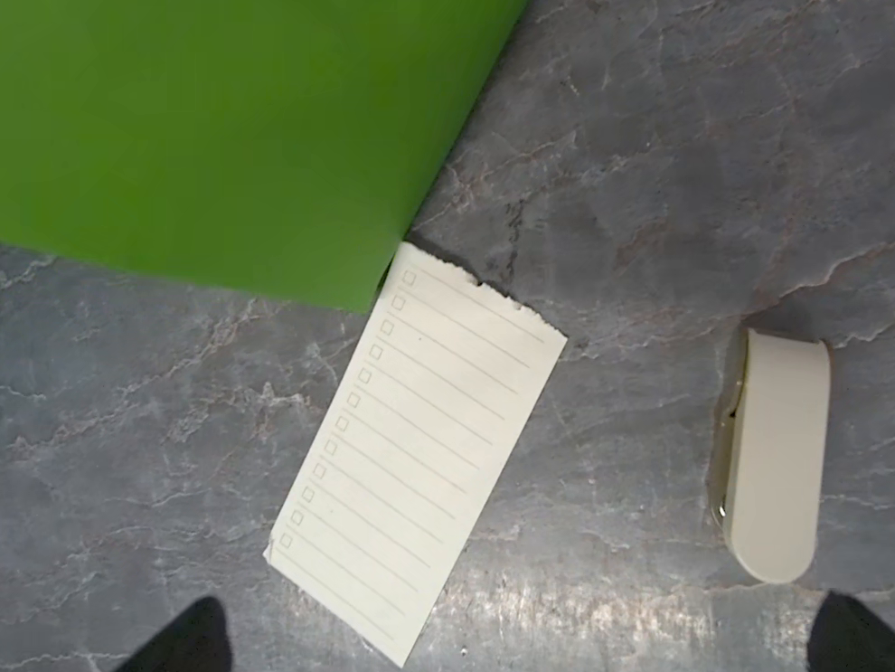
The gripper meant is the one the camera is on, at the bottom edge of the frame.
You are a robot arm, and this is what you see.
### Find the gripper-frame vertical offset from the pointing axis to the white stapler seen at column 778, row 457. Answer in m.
Move the gripper 0.027 metres down.

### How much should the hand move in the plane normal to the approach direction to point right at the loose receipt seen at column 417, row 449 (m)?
It's 0.040 metres to the left and 0.065 metres down.

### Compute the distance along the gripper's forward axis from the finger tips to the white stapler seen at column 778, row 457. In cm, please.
7.2 centimetres more.

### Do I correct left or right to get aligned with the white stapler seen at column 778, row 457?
Right, that's it.

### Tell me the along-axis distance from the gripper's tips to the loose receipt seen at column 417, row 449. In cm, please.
11.9 centimetres.

